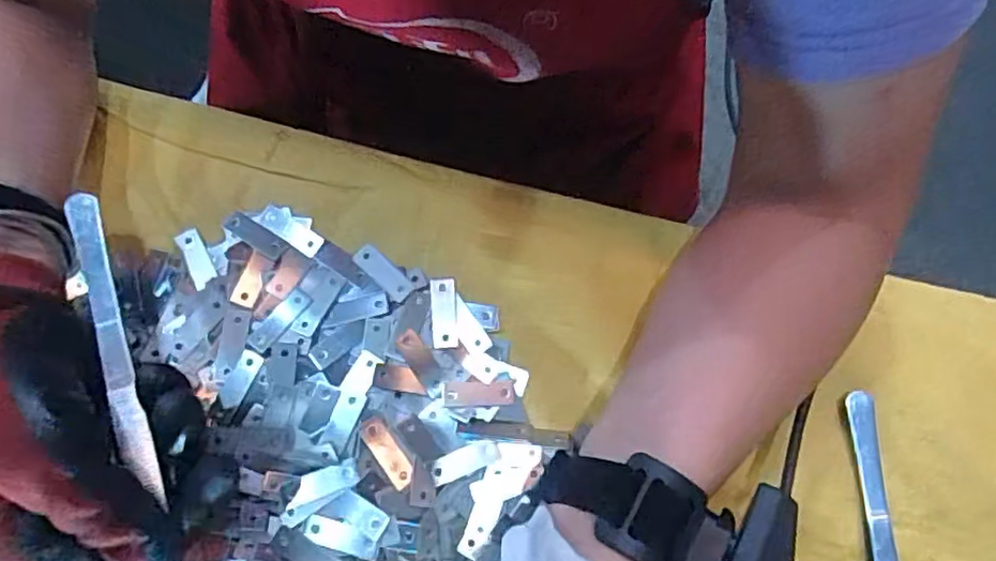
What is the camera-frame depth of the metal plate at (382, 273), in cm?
33.5
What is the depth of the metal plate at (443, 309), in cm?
32.9
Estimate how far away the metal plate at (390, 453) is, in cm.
31.1
